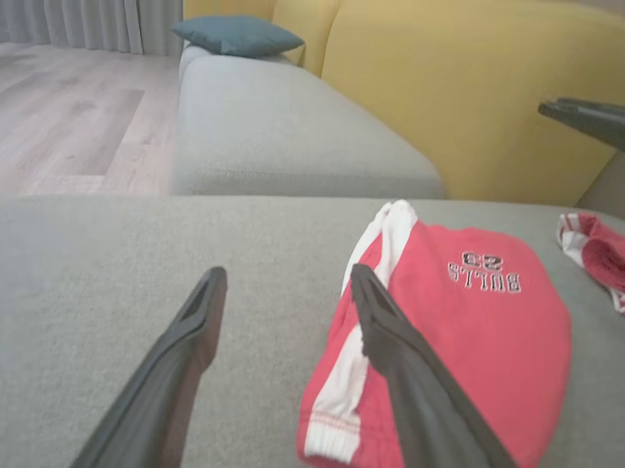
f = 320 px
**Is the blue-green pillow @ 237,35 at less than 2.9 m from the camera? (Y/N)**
Y

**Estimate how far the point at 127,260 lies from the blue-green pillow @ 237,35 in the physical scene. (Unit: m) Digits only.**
1.49

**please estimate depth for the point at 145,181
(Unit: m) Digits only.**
1.09

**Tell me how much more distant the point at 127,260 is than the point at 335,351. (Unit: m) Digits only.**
0.09

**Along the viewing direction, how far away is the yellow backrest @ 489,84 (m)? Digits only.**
0.66

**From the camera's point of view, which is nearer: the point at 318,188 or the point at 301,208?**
point at 301,208

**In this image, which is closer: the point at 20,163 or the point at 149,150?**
point at 20,163

